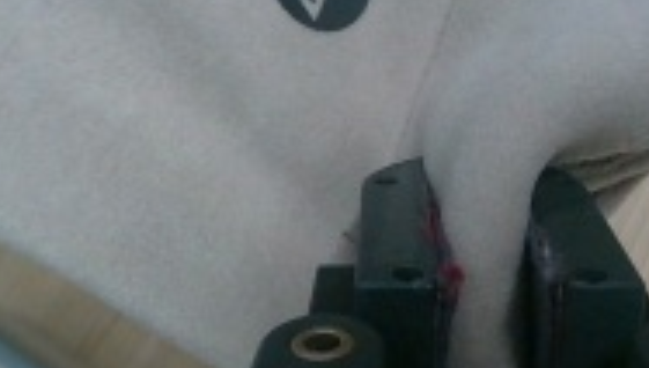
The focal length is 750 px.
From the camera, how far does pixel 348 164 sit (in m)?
0.129

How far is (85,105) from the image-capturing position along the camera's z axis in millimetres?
131

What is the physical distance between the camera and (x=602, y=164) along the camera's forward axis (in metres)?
0.116

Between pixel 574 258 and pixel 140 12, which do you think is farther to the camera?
pixel 140 12

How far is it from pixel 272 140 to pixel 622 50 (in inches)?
2.33

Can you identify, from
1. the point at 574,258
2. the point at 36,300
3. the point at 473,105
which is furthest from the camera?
the point at 36,300

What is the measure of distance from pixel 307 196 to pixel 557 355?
61 millimetres

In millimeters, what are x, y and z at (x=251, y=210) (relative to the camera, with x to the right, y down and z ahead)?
(-12, 4, 129)

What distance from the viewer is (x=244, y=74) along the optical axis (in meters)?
0.133

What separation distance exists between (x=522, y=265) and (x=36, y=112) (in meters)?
0.086

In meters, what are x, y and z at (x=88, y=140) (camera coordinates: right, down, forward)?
(-0.039, -0.007, 0.130)

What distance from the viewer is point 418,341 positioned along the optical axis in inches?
3.09

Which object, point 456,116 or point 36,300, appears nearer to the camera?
point 456,116

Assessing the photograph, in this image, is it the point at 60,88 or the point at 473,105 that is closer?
the point at 473,105

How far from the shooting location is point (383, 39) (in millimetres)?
132

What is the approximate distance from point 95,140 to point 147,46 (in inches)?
0.72

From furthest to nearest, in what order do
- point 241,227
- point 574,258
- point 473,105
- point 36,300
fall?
1. point 36,300
2. point 241,227
3. point 473,105
4. point 574,258

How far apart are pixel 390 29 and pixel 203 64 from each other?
0.033m

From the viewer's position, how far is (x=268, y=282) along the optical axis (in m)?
0.125

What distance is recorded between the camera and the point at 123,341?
28.3 centimetres

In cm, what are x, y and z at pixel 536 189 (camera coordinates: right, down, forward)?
(2.8, 0.1, 9.9)

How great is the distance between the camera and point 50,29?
0.436 feet

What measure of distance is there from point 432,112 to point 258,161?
0.102ft
